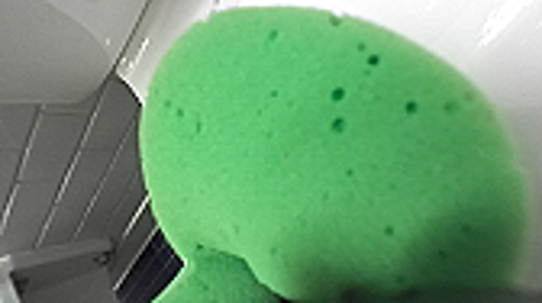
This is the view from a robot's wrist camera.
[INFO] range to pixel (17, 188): 54 cm
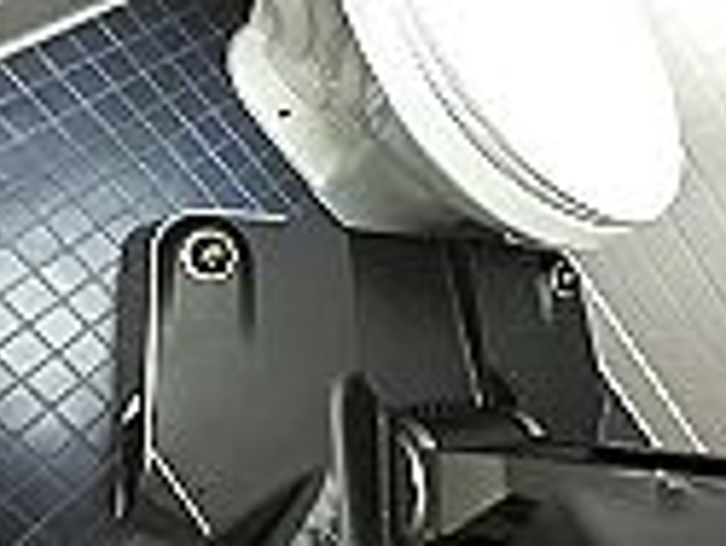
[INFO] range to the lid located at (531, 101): 55 cm
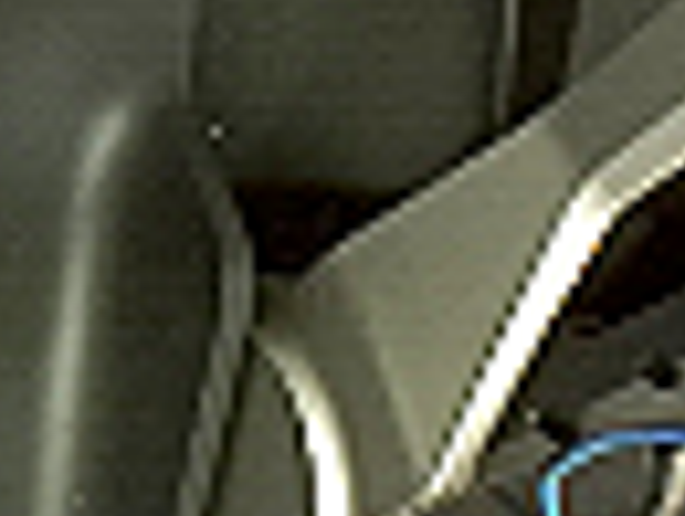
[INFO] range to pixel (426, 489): 25 cm
